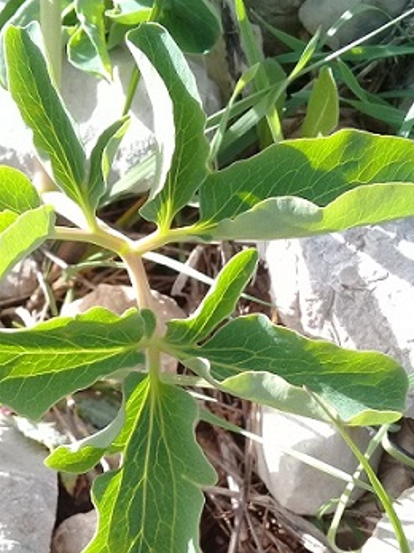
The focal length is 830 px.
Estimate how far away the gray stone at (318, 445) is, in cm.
31.9
